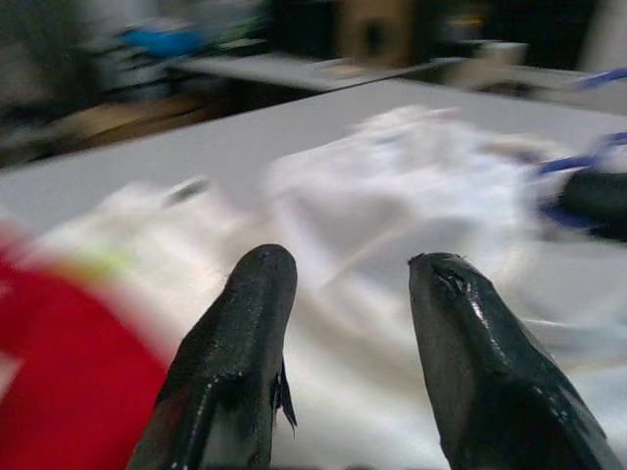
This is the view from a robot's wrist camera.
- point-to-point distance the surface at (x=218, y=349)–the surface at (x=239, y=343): 0.003 metres.
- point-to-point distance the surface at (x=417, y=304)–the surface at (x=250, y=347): 0.048 metres.
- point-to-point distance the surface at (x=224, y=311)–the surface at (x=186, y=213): 0.381 metres.
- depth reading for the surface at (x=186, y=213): 0.426 metres.
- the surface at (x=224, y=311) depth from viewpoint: 0.068 metres.
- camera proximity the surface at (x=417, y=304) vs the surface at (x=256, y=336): The surface at (x=256, y=336).
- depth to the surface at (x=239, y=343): 0.062 metres.
